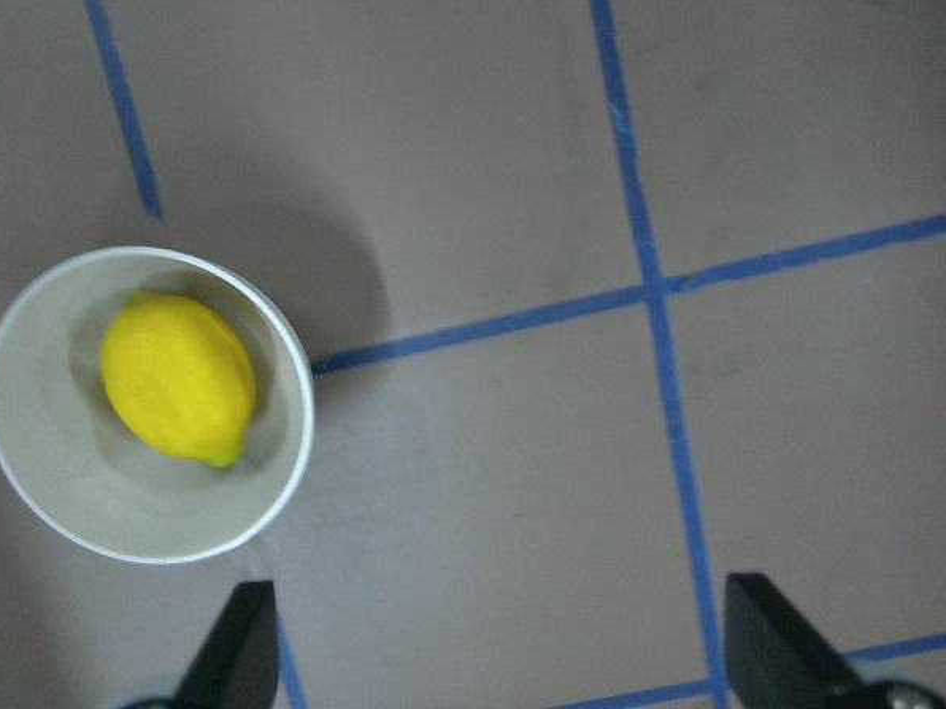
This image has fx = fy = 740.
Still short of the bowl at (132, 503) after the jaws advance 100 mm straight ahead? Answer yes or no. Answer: yes
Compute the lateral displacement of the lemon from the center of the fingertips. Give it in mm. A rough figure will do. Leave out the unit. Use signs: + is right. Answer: -135
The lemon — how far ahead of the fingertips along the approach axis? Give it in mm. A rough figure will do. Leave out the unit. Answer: 183
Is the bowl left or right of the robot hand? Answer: left
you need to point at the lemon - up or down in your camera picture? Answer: up
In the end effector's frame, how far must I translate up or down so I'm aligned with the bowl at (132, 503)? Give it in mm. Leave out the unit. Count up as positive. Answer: -55
